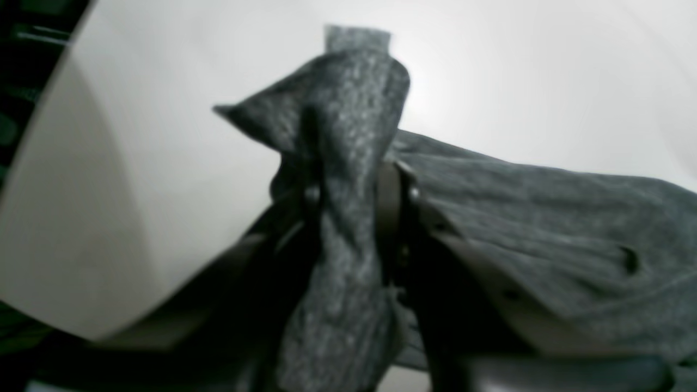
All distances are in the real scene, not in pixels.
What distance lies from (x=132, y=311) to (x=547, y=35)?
40.7cm

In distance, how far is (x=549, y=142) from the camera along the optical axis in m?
0.25

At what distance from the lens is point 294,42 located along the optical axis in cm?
24.8

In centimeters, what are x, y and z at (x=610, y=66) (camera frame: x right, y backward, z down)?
(23.3, -26.5, -12.1)

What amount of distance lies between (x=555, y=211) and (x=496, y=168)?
5.5cm

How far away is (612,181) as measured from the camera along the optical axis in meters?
0.23

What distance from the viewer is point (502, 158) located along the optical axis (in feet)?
0.79

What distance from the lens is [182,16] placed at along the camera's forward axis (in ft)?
0.81

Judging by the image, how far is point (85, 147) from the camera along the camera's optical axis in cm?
22.3

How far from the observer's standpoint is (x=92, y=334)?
20.3 centimetres

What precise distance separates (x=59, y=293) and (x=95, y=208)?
6.3 centimetres

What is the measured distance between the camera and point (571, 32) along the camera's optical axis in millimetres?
267

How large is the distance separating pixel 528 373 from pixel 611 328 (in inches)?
9.51

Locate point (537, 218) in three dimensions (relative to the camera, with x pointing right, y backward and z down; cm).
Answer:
(13.8, -22.2, 1.4)

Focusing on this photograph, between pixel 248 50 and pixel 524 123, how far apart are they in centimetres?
23.9

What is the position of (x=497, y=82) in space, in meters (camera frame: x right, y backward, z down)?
(0.124, -0.255, -0.101)

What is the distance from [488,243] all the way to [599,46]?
221 millimetres

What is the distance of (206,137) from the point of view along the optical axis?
0.757ft
